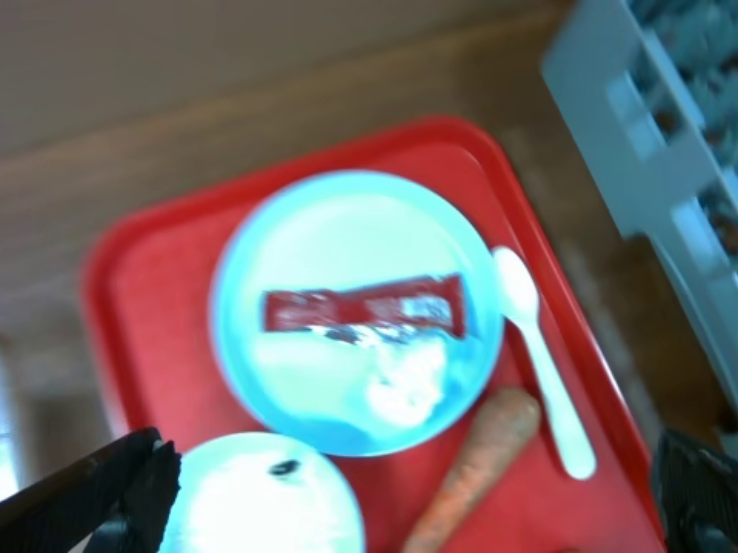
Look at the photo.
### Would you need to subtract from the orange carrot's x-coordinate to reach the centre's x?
yes

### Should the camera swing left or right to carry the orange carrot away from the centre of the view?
left

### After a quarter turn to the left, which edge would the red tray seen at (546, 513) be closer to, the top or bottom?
top

